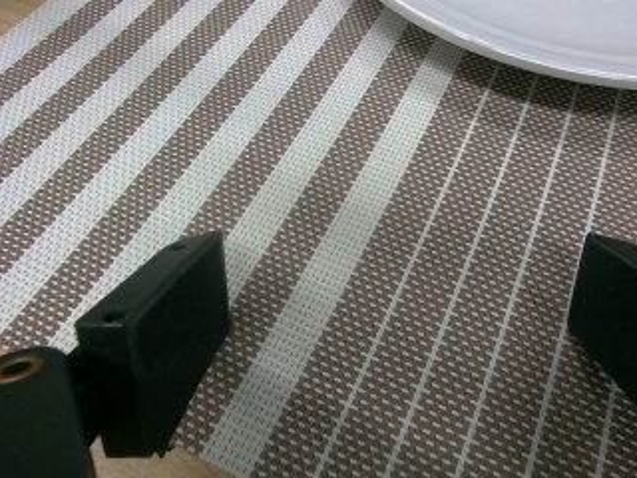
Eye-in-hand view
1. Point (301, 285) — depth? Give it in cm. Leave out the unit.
10.6
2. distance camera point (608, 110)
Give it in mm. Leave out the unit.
125
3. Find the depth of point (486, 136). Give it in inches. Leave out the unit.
4.9
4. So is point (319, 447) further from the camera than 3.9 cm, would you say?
Yep
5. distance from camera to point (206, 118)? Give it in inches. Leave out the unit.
5.3
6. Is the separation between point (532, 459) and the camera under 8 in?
Yep
